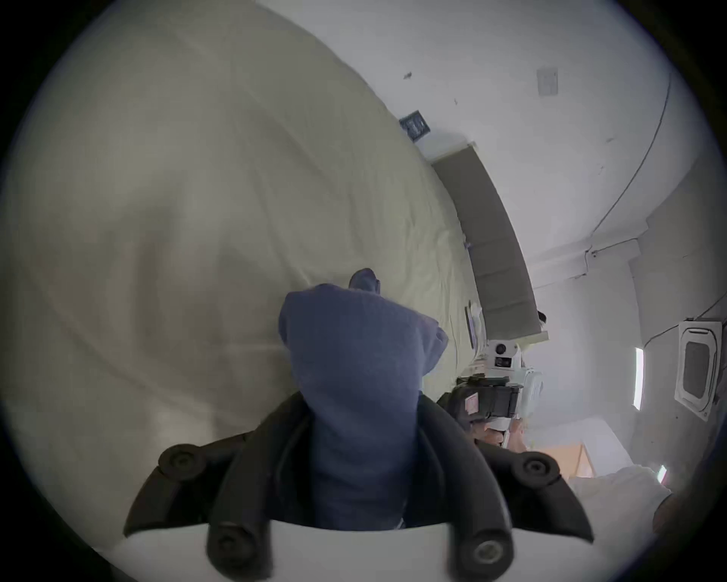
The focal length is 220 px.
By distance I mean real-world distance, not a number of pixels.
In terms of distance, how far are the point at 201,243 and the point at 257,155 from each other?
0.315 ft

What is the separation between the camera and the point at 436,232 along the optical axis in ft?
2.006

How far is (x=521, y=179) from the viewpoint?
1.378m

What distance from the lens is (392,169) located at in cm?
43.9

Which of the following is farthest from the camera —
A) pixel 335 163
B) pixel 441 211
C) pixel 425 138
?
pixel 425 138

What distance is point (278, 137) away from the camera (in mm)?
167

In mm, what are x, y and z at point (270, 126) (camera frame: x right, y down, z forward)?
(-93, -165, 160)

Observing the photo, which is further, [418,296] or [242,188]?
[418,296]

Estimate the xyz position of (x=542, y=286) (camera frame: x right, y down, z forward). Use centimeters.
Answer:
(458.5, -14.0, 429.2)

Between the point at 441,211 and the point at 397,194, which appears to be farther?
the point at 441,211

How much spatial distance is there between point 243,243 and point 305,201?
0.082 m

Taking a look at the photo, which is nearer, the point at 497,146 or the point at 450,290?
the point at 450,290

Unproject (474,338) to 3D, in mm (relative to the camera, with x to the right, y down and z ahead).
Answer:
(435, 185, 764)

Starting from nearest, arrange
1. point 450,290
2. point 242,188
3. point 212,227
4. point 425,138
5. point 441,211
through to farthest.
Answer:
point 212,227
point 242,188
point 450,290
point 441,211
point 425,138

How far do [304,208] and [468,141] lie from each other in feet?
4.720

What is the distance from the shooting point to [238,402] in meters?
0.100

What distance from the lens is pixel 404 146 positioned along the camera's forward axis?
2.200 ft

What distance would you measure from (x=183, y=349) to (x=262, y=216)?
0.107 meters

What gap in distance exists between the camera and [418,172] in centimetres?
68.1

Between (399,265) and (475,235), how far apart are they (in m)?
0.853

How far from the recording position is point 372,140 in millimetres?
393

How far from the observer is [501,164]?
4.054 feet

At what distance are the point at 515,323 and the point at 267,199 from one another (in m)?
1.063
